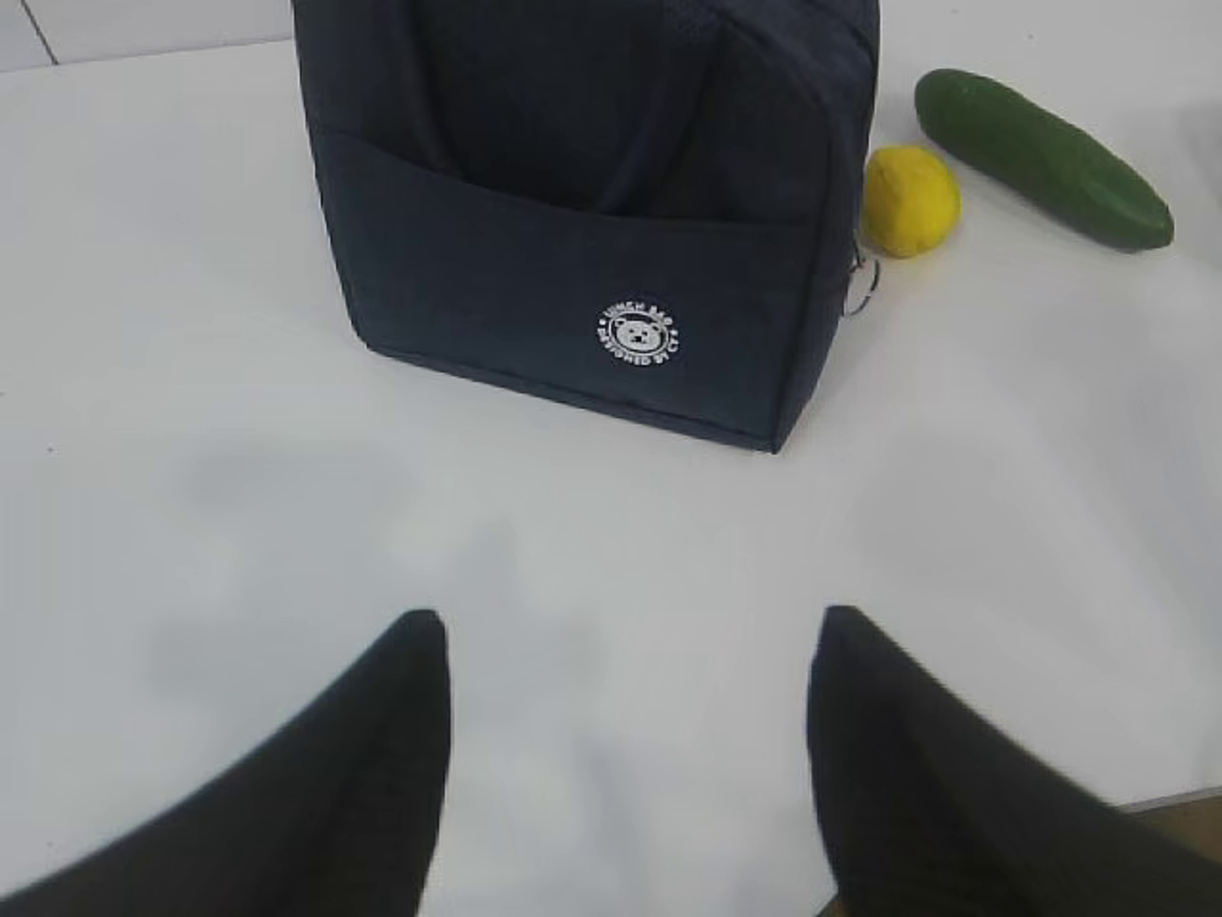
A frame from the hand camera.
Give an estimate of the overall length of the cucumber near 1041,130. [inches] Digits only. 6.6
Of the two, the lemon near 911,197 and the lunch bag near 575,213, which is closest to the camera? lunch bag
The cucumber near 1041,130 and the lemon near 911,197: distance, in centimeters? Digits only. 9.3
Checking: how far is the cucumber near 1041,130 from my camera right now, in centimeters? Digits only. 51.3
